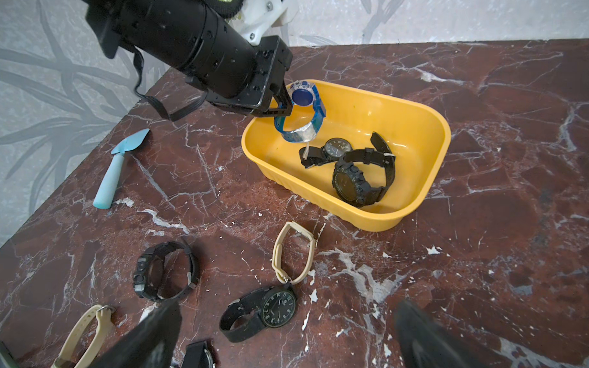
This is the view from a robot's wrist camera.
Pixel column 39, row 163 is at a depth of 477 millimeters.
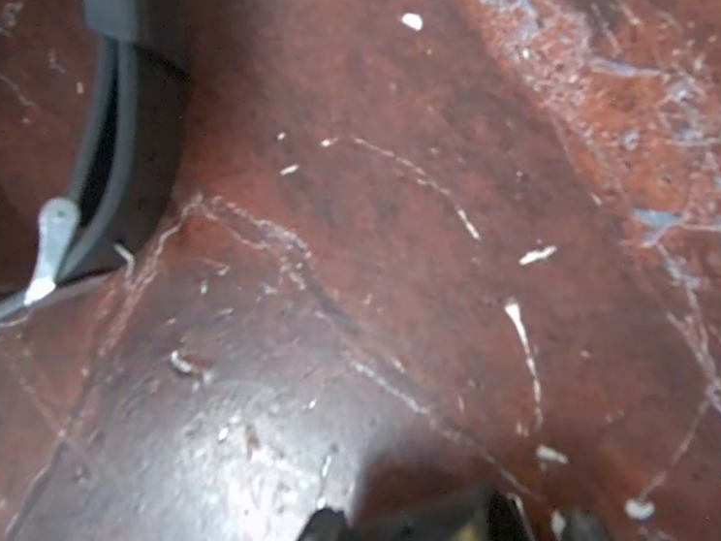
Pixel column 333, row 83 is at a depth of 112 millimeters.
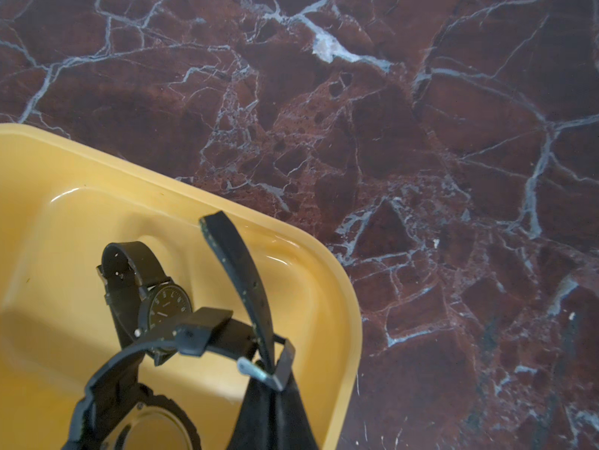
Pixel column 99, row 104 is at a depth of 189 millimeters.
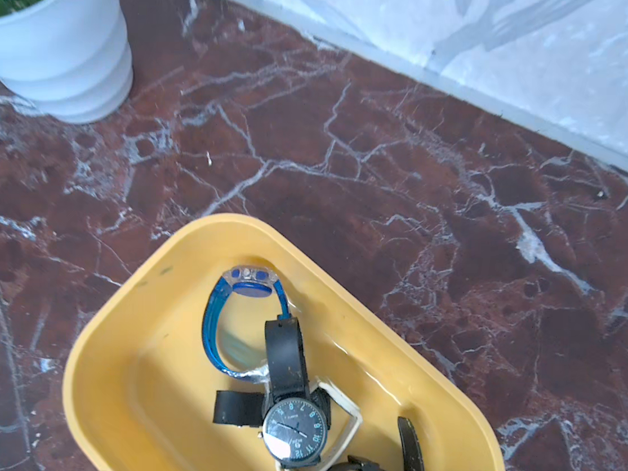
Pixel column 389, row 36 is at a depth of 401 millimeters.
